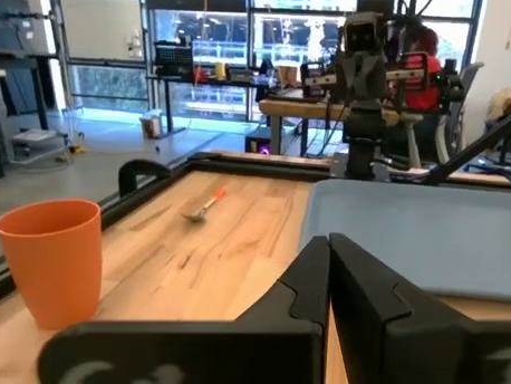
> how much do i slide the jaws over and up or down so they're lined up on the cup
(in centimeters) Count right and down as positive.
-21.6, +10.6
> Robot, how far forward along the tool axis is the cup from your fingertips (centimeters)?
16.6
